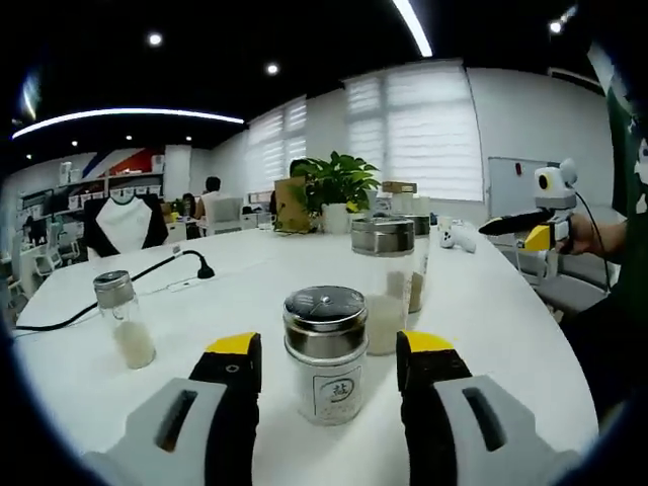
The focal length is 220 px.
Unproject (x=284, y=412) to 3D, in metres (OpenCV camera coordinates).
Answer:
(-0.033, 0.120, 0.109)

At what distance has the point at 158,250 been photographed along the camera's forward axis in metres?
0.61

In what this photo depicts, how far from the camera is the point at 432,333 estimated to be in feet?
0.65

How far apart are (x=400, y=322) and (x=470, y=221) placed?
2282mm

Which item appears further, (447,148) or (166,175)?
(166,175)

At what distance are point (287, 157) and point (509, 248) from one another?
127.68 inches

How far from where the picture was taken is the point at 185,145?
380.1cm

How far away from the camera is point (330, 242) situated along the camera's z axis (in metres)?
0.73

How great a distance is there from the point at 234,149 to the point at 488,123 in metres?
4.63

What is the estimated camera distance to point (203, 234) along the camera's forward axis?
235.3 cm

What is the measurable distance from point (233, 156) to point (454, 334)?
194.19 inches

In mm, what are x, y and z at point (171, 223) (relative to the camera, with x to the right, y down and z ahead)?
(-1931, -203, 2043)

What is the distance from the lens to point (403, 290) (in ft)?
0.54

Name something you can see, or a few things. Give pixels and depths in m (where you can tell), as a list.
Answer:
- seasoning bottle [325, 352]: 0.088 m
- small shaker [124, 318]
- table [506, 304]: 0.224 m

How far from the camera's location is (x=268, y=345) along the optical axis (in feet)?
0.62

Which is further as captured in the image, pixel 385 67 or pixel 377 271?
pixel 385 67

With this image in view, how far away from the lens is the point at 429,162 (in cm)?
206.6

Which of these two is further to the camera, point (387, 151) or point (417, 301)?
point (387, 151)
